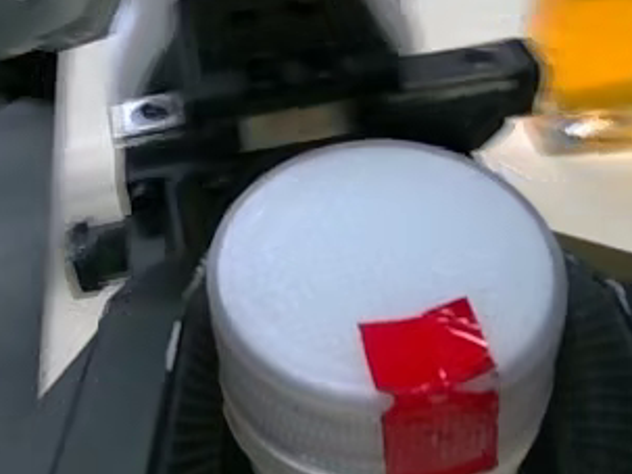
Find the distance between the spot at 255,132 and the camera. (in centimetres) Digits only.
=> 12.7
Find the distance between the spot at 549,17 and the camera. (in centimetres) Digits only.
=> 36.6
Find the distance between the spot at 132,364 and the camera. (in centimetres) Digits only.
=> 7.3
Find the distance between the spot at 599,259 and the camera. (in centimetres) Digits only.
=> 8.4
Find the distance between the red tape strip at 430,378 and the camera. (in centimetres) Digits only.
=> 7.1
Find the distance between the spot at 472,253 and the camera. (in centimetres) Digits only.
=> 8.1
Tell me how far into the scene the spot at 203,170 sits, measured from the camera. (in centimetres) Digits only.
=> 12.8
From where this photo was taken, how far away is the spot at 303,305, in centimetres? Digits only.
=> 7.7
